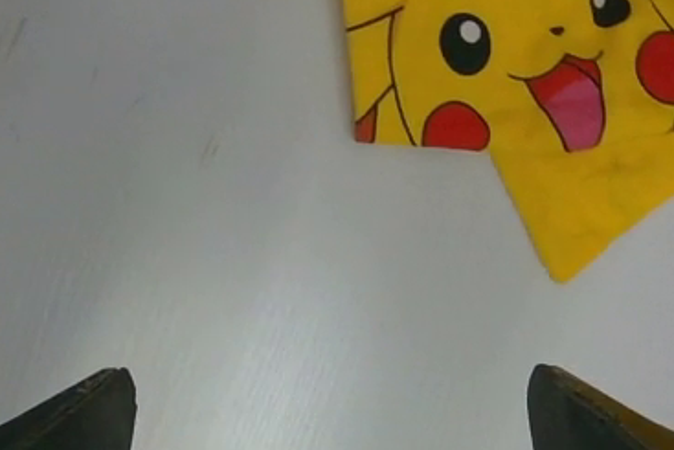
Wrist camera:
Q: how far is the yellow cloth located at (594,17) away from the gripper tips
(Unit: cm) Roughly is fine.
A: 30 cm
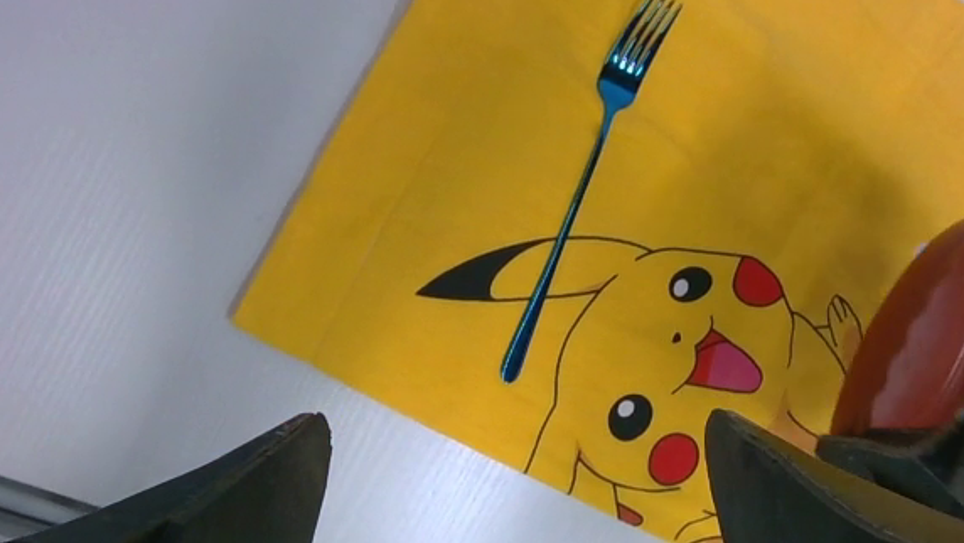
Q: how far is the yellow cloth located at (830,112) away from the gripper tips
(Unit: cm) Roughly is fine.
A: 34 cm
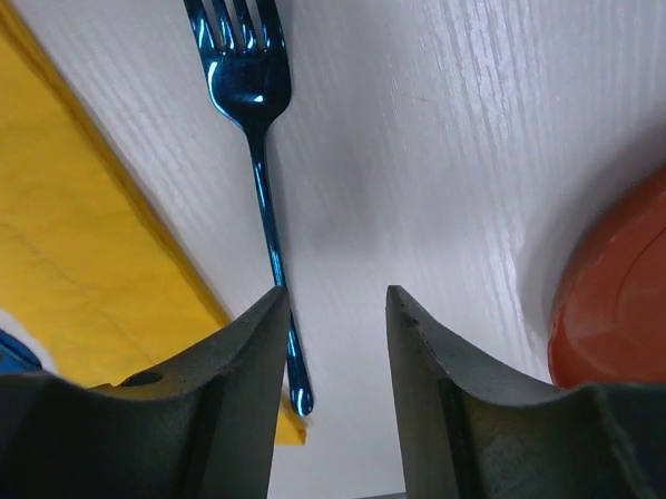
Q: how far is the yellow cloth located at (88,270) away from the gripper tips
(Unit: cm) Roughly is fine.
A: 9 cm
